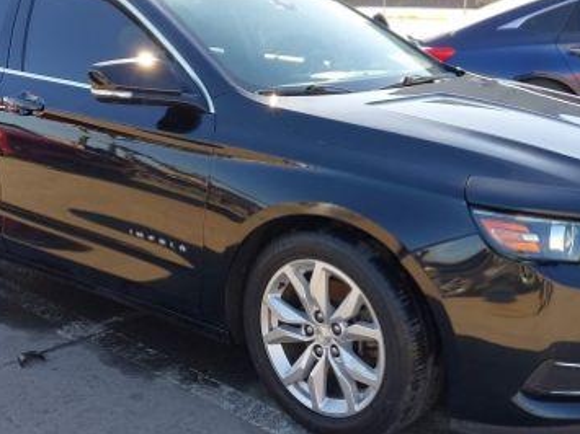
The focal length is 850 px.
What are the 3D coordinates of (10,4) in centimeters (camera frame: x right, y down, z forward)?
(-131, -100, 396)

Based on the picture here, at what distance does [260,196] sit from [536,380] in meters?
1.08

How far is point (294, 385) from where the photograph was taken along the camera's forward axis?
10.2 feet

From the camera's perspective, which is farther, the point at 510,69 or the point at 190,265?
the point at 510,69

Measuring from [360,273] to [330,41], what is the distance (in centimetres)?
147

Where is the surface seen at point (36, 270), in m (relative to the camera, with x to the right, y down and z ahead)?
(-1.19, 0.25, 3.96)

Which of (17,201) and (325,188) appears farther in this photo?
(17,201)

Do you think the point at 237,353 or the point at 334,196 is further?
the point at 237,353

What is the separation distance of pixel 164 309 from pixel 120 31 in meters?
1.16

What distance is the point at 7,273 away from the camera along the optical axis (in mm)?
4834

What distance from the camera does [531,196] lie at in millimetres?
2565

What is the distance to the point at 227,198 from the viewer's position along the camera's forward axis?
306 cm

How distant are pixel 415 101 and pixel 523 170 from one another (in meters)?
0.72

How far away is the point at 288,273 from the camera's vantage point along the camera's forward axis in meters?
2.98

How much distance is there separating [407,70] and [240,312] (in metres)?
1.38

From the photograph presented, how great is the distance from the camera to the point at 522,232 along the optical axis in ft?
8.38

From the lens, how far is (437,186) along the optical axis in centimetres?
266

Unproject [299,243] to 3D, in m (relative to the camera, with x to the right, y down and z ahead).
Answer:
(0.03, 0.09, 2.91)

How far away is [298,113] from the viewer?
300 cm

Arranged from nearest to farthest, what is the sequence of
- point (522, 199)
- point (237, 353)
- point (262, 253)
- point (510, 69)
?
point (522, 199) → point (262, 253) → point (237, 353) → point (510, 69)

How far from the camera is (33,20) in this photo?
383cm

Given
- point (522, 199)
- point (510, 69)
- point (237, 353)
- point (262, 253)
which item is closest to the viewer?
point (522, 199)

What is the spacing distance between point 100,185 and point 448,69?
176 centimetres
